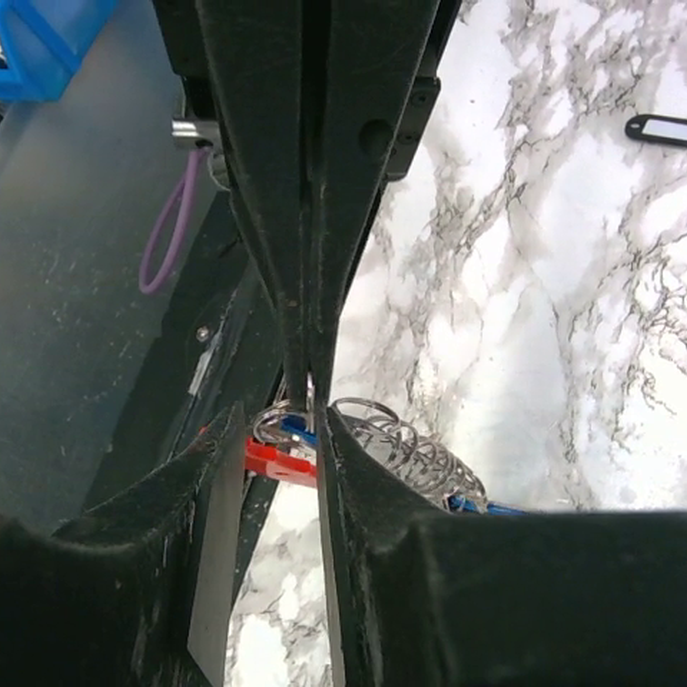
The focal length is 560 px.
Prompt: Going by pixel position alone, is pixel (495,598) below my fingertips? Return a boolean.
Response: True

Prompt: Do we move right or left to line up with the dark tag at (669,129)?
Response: right

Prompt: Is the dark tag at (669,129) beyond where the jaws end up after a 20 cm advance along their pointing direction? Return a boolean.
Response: True

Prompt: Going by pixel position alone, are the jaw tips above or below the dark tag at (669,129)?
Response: Below

